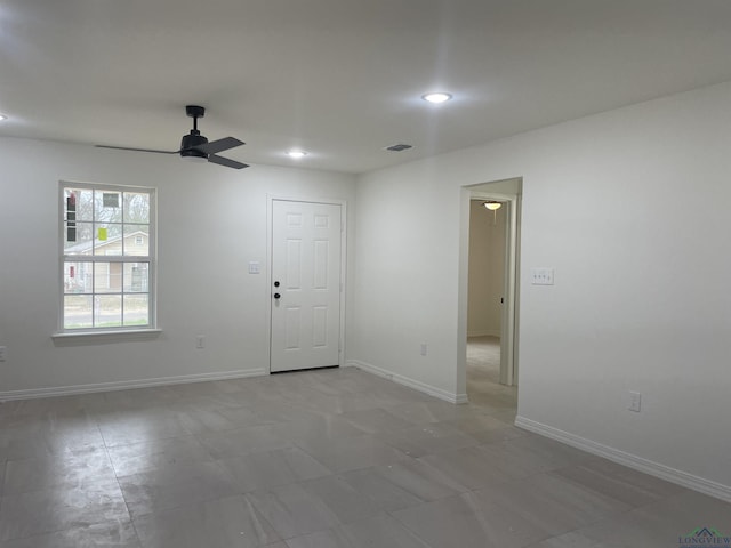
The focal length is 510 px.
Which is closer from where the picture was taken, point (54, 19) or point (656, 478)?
point (54, 19)

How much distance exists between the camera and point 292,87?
10.3 feet

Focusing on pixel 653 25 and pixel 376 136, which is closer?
pixel 653 25

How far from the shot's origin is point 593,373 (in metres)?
3.61

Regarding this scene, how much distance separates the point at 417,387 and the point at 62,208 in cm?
388

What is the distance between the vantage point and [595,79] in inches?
115

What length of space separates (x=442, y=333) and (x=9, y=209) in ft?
13.6

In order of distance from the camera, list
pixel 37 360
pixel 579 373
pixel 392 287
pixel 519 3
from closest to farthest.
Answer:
pixel 519 3
pixel 579 373
pixel 37 360
pixel 392 287

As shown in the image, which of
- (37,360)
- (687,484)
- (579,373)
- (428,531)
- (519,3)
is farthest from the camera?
(37,360)

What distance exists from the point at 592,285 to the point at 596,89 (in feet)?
4.34

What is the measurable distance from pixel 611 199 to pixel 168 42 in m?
2.88

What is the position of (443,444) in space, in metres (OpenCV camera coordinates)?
(0.57, 1.24, 3.75)

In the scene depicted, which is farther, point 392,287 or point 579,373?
point 392,287

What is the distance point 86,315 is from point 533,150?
4388 mm

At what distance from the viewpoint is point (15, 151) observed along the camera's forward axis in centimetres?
462

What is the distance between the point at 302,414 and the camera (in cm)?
439

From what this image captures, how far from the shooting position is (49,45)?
8.35 ft

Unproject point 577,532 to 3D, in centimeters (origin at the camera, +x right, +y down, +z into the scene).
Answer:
(105, 128, 254)

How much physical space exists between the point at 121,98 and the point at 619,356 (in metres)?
3.73

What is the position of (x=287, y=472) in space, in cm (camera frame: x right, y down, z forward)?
(-49, 124, 322)

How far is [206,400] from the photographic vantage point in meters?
4.79

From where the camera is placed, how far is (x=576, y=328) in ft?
12.3

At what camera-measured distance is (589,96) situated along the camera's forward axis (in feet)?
10.5
